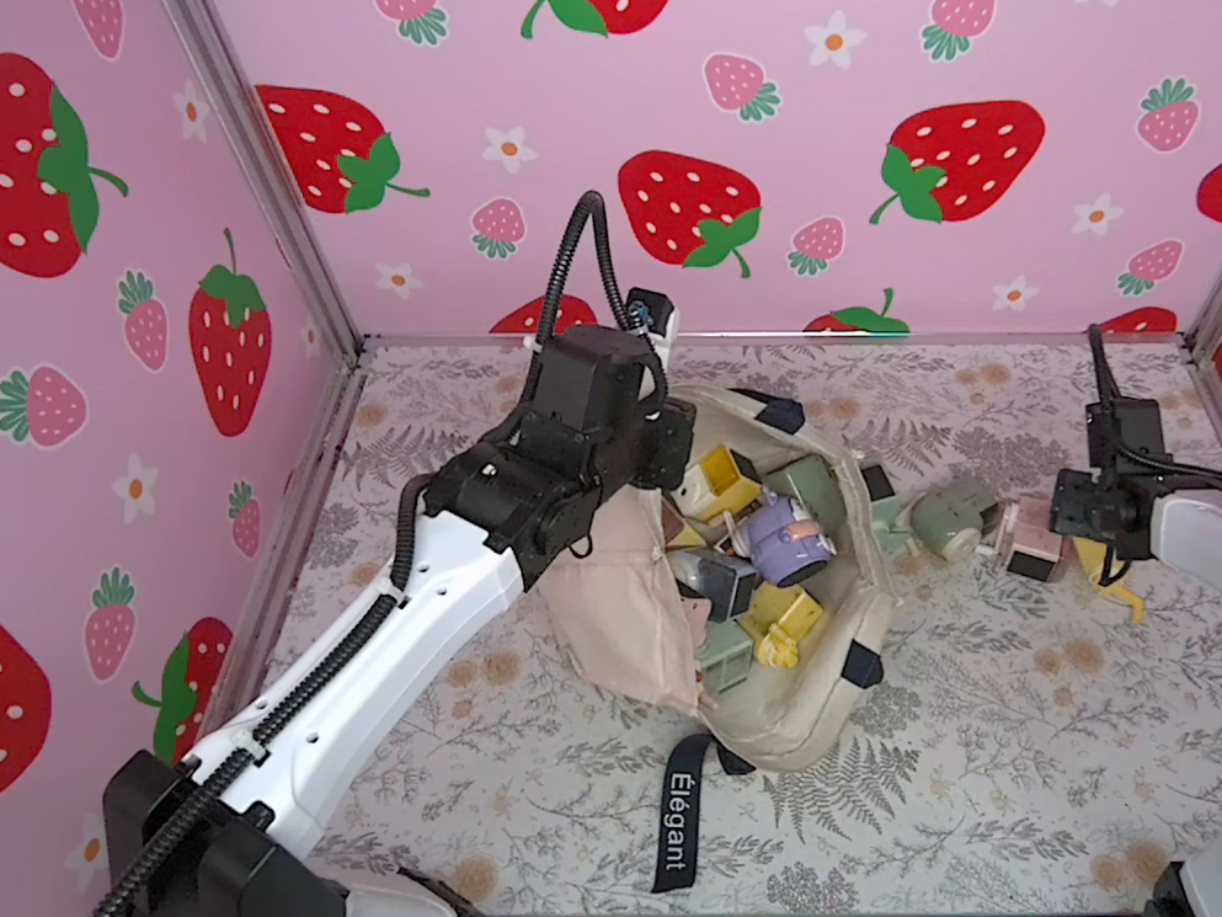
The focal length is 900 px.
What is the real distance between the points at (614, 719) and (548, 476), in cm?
44.8
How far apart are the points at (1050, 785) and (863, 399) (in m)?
0.51
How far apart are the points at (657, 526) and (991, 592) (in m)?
0.43
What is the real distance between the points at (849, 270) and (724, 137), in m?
0.26
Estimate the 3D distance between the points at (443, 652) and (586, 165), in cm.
72.8
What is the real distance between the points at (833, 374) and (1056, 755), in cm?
54.0
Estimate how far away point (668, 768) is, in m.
0.85
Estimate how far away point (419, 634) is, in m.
0.47
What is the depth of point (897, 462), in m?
1.11
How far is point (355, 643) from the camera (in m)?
0.46
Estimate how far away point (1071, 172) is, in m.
1.08
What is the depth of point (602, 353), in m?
0.56
